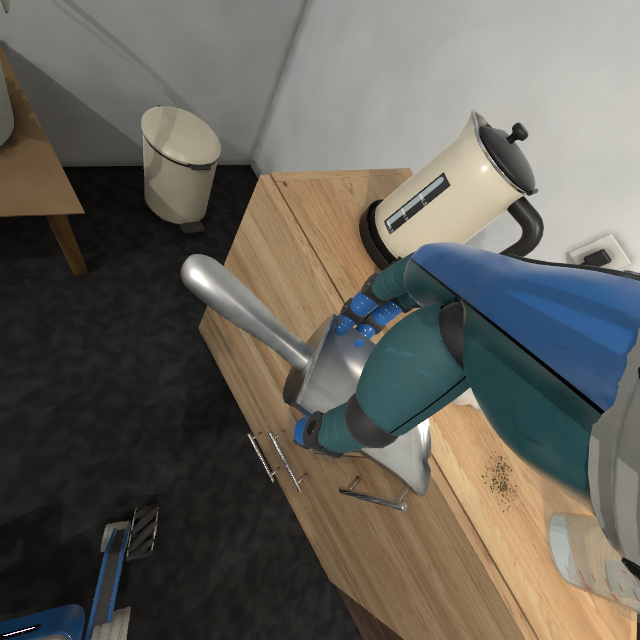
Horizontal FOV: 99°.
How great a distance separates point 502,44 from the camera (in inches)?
26.16

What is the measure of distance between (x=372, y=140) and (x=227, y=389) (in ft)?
3.54

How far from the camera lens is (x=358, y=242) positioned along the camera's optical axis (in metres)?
0.49

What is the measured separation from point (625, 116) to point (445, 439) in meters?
0.77

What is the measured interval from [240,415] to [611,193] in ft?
4.12

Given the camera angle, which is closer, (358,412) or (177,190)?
(358,412)

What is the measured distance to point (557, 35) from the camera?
0.60 m

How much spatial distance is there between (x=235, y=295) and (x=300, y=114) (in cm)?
135.4

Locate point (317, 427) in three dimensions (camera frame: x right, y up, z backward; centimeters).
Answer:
(-0.1, -4.9, -12.4)

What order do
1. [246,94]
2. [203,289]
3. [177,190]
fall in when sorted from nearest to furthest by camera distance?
[203,289] < [177,190] < [246,94]

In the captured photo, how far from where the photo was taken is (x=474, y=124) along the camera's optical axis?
361mm

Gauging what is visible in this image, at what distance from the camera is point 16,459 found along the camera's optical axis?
0.74 metres

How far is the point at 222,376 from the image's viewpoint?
1077mm

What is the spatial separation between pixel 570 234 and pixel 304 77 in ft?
3.64

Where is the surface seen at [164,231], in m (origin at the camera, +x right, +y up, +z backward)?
(-0.668, 0.380, -1.170)

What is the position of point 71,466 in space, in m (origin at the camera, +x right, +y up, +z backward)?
(-0.717, -0.423, -0.785)

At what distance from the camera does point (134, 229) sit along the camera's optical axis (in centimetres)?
111.1

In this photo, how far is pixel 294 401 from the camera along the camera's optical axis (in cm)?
14.0

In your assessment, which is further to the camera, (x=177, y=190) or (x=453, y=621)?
(x=177, y=190)

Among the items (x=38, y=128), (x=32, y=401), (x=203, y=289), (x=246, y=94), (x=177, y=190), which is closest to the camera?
(x=203, y=289)

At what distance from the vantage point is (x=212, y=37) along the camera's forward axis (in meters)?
0.93

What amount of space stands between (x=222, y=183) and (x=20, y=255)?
0.86m

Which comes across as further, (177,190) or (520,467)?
(177,190)
